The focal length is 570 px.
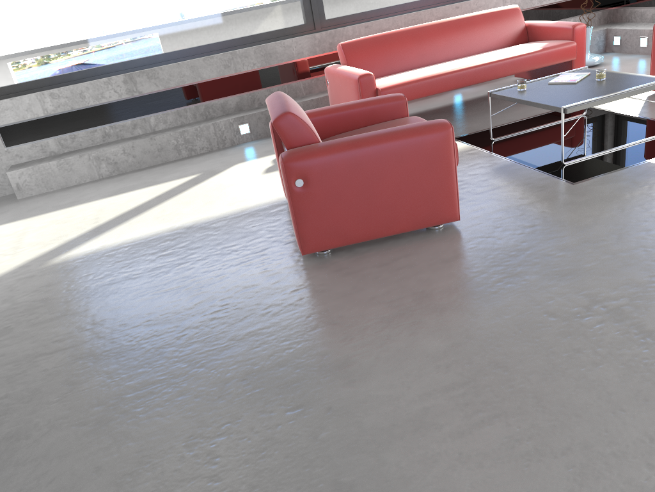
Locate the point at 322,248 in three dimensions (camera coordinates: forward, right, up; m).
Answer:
(3.48, -0.03, -0.02)

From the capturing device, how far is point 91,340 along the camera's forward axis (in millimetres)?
3079

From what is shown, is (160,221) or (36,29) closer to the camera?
(160,221)

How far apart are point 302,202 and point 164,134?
135 inches

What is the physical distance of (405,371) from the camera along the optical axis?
2.40 m

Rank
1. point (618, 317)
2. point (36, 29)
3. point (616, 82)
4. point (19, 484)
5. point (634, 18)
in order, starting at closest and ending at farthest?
point (19, 484), point (618, 317), point (616, 82), point (36, 29), point (634, 18)

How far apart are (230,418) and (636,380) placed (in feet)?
5.18

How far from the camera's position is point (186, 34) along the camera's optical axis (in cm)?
634

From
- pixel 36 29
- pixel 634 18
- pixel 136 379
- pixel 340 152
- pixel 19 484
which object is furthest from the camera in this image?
pixel 634 18

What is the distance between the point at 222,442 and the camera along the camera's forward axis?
220 cm

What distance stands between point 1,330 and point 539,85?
14.4 ft

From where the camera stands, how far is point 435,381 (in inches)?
91.0

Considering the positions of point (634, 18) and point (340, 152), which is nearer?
point (340, 152)

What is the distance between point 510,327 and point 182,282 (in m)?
1.99

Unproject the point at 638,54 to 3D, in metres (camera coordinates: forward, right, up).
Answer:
(7.17, 3.92, 2.42)

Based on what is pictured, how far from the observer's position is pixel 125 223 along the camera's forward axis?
4.71 m

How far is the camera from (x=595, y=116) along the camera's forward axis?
5137 millimetres

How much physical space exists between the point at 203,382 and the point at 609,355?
1.73 m

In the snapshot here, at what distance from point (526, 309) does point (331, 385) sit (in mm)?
994

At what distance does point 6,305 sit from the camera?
12.0 feet

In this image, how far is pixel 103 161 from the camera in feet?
20.0

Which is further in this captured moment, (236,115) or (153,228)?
(236,115)

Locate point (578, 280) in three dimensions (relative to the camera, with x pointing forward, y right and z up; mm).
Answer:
(2798, 1238, -169)
